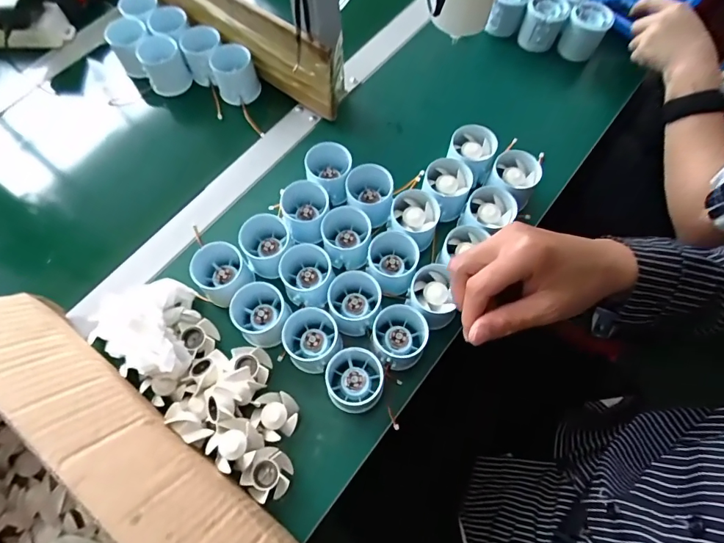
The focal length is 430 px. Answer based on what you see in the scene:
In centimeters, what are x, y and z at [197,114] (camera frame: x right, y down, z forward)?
(-24.3, -23.1, 63.5)

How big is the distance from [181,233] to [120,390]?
201 mm

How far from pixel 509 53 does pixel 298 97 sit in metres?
0.33

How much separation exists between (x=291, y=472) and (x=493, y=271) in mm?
262

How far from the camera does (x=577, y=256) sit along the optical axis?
321mm

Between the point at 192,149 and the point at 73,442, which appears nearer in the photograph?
the point at 73,442

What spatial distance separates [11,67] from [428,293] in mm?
685

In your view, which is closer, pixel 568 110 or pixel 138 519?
pixel 138 519

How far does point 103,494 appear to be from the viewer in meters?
0.30

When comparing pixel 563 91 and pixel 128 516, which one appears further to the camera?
pixel 563 91

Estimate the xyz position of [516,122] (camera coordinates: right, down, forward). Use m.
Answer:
(0.271, -0.261, 0.755)

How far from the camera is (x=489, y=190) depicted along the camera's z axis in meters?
0.47

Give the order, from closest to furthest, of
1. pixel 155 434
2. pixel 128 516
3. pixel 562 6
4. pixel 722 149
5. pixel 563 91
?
1. pixel 128 516
2. pixel 155 434
3. pixel 722 149
4. pixel 562 6
5. pixel 563 91

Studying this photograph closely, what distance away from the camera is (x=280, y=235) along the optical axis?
475mm

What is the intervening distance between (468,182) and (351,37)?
87.8 cm

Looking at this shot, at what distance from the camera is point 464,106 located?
748 mm

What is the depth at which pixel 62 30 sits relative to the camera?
0.63 metres

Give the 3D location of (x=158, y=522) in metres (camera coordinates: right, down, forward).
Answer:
(-0.141, 0.173, 0.297)

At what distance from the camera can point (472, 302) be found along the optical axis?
1.071 feet

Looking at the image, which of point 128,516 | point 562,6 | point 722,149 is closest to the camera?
point 128,516

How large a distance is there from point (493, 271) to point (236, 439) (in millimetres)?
263

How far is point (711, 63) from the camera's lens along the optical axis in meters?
0.53

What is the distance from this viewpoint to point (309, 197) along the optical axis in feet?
1.58
